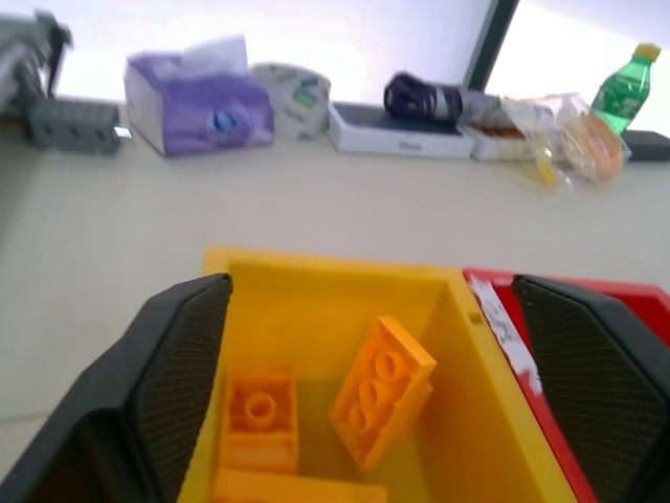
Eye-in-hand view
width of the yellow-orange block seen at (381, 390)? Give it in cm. 3.4 cm
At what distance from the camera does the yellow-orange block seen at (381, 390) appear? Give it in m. 0.171 m
